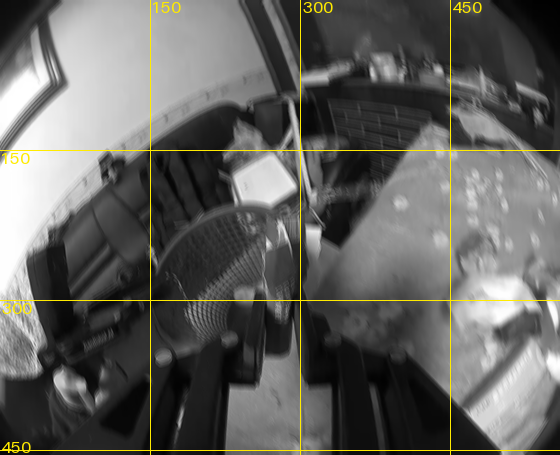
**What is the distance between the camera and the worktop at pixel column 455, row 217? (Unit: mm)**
216 mm

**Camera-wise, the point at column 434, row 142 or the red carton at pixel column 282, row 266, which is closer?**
the red carton at pixel column 282, row 266

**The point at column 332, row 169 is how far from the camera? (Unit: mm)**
838 mm

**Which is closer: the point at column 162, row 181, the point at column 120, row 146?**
the point at column 162, row 181

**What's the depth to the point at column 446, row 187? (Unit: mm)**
252 mm

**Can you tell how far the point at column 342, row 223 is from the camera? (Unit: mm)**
873 mm

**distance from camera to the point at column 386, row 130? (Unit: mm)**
752 mm

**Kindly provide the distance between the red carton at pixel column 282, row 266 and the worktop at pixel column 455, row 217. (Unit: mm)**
268 mm

